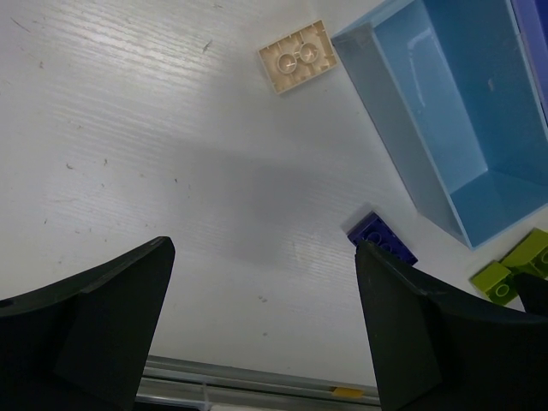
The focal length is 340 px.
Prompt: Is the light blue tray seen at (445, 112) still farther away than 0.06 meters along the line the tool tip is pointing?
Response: yes

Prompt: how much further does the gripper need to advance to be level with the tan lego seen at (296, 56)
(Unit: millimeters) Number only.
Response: 135

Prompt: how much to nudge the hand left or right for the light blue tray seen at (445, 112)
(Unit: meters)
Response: right 0.141

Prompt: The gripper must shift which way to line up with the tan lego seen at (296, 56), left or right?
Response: right

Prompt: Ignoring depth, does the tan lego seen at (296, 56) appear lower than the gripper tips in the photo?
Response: no

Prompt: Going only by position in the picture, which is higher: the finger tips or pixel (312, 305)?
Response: the finger tips

